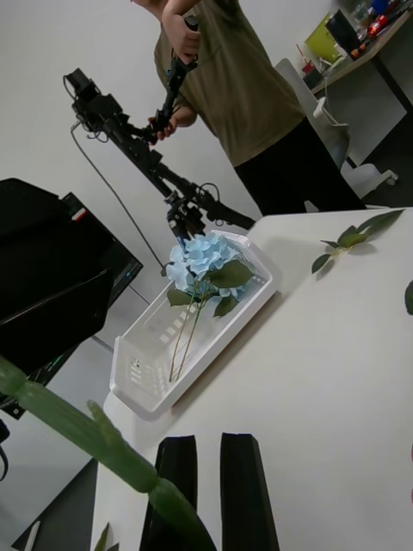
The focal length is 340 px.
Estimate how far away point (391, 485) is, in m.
0.271
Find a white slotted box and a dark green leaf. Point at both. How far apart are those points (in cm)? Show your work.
White slotted box: at (141, 366), depth ≈ 75.7 cm
Dark green leaf: at (227, 305), depth ≈ 71.5 cm
Gap in the image plane ≈ 23.6 cm
Depth gap = 75.7 - 71.5 = 4.2 cm
Total distance = √(gap in the image plane² + depth gap²) = √(23.6² + 4.2²) = 24.0 cm
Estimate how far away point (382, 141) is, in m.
2.527
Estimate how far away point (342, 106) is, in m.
2.381
